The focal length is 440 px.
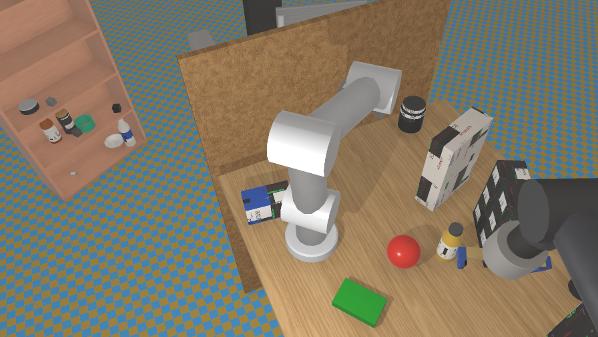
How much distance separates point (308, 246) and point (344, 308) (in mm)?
170

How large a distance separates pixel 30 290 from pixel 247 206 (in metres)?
1.559

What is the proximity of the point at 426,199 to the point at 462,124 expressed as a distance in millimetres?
223

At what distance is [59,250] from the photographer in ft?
7.257

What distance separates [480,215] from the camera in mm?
1096

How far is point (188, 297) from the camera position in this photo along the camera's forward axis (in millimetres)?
2028

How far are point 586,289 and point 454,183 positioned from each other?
2.171ft

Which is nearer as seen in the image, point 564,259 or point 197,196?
point 564,259

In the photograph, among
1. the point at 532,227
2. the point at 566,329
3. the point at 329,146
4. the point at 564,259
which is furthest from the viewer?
the point at 566,329

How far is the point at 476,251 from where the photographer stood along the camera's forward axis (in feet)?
2.531

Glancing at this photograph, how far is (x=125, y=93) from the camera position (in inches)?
94.13

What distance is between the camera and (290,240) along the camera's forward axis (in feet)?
3.545

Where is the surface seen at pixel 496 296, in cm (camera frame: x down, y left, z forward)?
(29.1, -44.9, 100.9)

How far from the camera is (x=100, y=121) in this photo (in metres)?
2.419

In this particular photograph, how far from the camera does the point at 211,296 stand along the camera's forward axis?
2.029m

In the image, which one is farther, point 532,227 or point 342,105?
point 342,105

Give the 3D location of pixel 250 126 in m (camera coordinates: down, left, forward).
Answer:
(-0.122, 0.142, 1.302)
